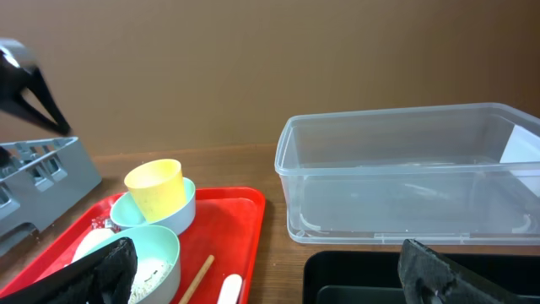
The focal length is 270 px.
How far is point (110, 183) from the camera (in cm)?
56.5
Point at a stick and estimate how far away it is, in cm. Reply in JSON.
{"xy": [207, 264], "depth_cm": 32.0}
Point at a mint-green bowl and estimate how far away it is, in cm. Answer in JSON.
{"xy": [154, 239], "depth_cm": 33.1}
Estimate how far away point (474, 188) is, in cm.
27.7
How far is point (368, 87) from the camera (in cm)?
55.4
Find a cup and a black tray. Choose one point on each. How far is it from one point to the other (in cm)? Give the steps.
Cup: pixel (162, 190), depth ≈ 35.2 cm
Black tray: pixel (349, 277), depth ≈ 27.2 cm
Difference across the image ≈ 23.0 cm
Depth difference = 35.2 - 27.2 = 8.0 cm
Straight-line distance = √(difference across the image² + depth difference²) = √(23.0² + 8.0²) = 24.4 cm
